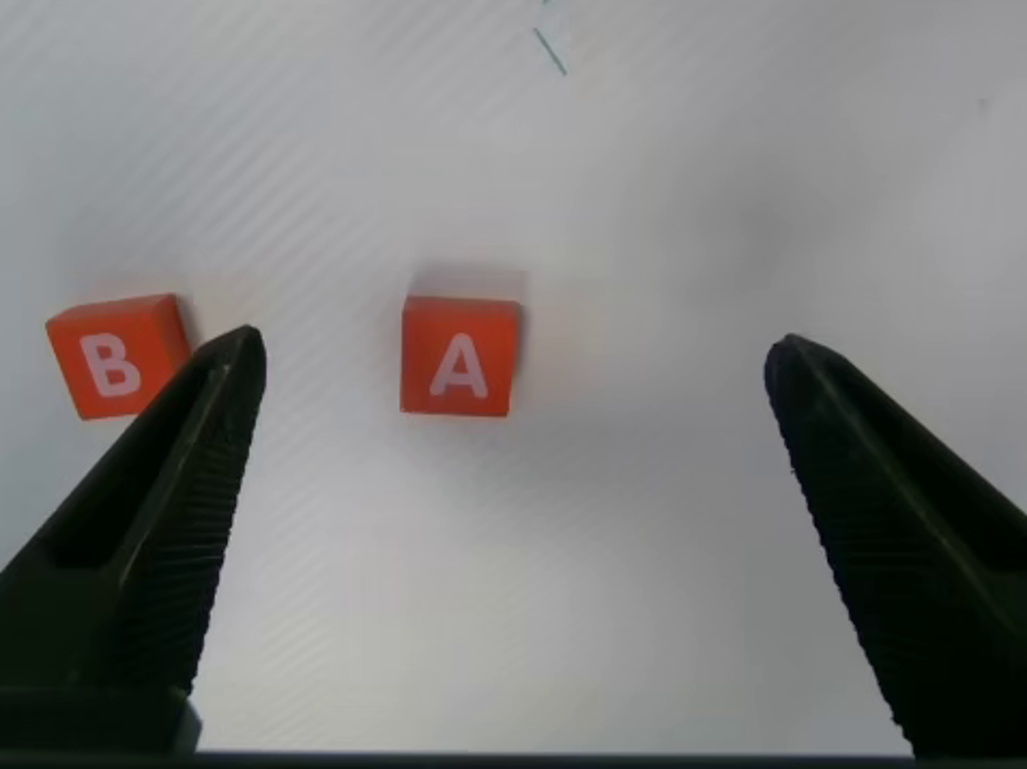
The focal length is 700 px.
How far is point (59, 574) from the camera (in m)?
0.07
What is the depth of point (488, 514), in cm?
21.9
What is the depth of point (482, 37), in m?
0.17
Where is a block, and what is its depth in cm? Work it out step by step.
Pixel: (117, 340)
Edges: (62, 371), (185, 339)
Size in pixels = √((185 - 62)² + (371 - 339)²) = 127 px
True size ≈ 3.3 cm
Distance from the camera = focal length · true size / size in pixels = 700 · 3.3 / 127 = 18.2 cm
